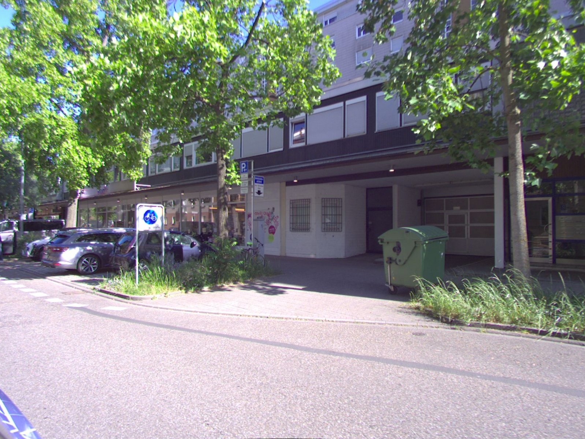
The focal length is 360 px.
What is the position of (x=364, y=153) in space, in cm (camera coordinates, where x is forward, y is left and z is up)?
(1471, -291, 260)

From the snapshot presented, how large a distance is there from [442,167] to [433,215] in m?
5.99

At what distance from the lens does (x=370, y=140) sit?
575 inches

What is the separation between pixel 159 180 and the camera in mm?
25353

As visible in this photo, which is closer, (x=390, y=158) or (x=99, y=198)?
(x=390, y=158)

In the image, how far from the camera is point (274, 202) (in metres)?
18.0

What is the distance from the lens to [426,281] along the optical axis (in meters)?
7.47

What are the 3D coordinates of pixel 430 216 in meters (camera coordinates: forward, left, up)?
(18.24, -6.88, 0.13)

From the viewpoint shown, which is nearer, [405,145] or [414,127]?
[414,127]

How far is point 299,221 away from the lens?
1703cm

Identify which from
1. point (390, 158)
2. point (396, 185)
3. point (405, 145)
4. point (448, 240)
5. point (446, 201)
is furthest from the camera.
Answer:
point (446, 201)

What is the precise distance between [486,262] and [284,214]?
8.71 m

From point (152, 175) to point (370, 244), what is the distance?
666 inches

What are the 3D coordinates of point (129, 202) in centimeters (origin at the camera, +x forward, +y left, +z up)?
(2852, 1285, 129)

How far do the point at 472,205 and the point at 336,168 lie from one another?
7.73 m

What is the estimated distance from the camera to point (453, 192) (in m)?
17.5

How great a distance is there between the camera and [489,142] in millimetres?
8395

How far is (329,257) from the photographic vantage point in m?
16.3

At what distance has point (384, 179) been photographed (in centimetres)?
1487

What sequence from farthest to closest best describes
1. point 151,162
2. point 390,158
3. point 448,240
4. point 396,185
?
point 396,185 > point 390,158 > point 151,162 > point 448,240

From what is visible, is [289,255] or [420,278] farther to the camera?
[289,255]

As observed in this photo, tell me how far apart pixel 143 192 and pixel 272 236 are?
32.0ft

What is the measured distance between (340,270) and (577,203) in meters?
8.64
